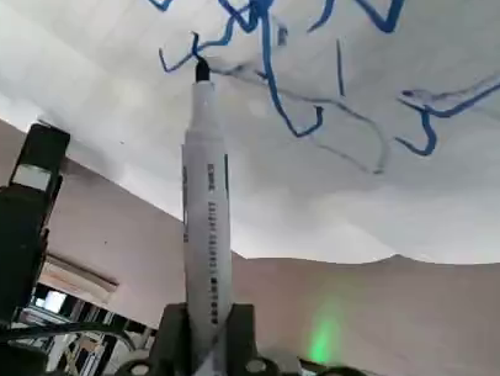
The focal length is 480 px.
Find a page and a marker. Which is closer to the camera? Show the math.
Page: pixel (408, 24), depth ~ 11.5 cm
Marker: pixel (206, 190), depth ~ 13.9 cm
Compare the depths: 11.5 < 13.9
Closer: page
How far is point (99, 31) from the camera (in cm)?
15.9
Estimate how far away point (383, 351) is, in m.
0.52
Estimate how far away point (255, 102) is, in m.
0.17
